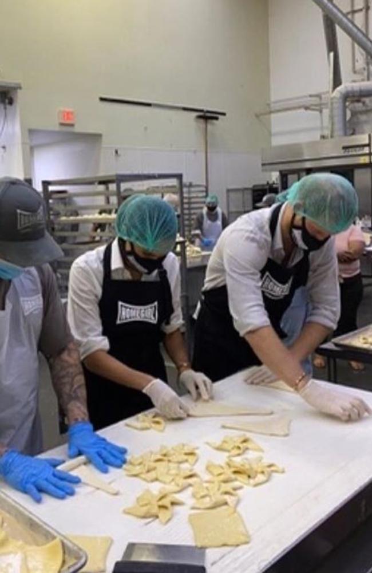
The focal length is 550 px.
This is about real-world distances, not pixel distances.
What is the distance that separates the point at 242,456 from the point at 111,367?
483mm

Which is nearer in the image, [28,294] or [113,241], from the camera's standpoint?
[28,294]

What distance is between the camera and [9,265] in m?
1.08

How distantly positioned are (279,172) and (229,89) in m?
1.96

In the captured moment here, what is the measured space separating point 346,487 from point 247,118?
7.88 m

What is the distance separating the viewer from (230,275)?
5.24ft

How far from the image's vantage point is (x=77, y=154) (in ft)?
22.1

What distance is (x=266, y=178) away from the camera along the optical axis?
28.1 ft

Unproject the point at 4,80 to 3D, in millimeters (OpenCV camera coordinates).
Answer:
(-1836, -2076, 5527)

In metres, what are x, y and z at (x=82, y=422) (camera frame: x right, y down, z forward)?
(-0.25, 0.33, 1.32)

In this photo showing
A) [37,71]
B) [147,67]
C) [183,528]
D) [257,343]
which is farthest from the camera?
[147,67]

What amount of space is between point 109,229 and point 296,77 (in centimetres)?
502

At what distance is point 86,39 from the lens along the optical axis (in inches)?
247

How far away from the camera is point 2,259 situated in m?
1.07

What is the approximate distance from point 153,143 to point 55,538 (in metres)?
6.68

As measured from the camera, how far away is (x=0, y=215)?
1051 mm

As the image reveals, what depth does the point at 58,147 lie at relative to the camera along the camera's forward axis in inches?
269

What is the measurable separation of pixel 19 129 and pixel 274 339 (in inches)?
195

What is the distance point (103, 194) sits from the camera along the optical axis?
14.4 ft

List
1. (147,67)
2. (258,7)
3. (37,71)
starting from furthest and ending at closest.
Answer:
(258,7) → (147,67) → (37,71)

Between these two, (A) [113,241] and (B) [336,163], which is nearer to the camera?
(A) [113,241]

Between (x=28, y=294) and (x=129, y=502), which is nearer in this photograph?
(x=129, y=502)

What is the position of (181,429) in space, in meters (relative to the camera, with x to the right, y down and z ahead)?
(-0.01, 0.35, 1.36)
